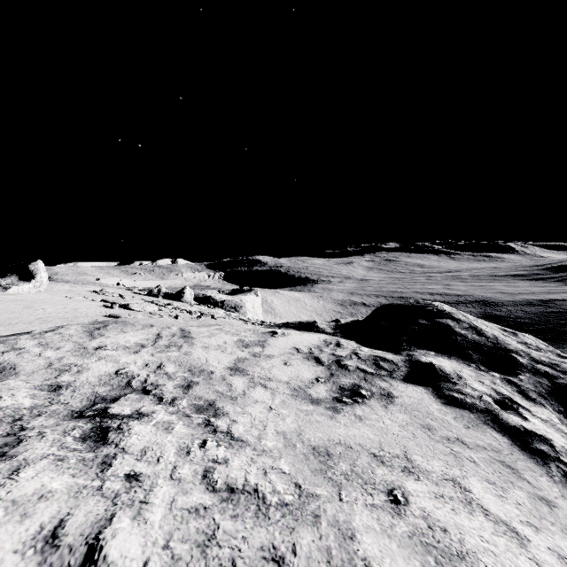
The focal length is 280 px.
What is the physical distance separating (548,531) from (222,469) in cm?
436

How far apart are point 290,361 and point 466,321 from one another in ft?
24.7

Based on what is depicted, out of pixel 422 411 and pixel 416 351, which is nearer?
pixel 422 411

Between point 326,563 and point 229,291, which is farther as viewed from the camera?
point 229,291

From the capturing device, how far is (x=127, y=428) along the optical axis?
421cm

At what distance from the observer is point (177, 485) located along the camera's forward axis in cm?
340

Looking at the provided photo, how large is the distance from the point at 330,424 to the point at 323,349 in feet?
12.8

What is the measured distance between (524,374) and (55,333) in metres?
14.0

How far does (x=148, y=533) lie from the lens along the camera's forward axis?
9.06 feet

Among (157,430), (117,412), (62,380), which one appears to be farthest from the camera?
(62,380)

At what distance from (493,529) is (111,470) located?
474 cm

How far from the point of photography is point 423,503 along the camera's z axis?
375 centimetres

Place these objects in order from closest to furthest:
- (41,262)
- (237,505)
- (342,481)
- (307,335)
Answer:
1. (237,505)
2. (342,481)
3. (307,335)
4. (41,262)

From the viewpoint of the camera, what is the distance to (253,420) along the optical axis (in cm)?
512

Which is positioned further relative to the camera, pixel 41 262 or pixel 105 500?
pixel 41 262

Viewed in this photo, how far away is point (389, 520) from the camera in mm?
3443

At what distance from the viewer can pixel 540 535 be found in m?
3.59

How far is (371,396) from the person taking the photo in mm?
6586

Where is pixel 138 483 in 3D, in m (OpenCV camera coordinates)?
(-1.68, 2.32, 3.29)

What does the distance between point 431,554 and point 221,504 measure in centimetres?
239

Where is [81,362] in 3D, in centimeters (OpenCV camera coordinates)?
(-481, 189, 674)

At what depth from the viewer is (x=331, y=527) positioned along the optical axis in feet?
10.5

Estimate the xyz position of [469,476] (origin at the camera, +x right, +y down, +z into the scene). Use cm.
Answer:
(294, 304, 447)
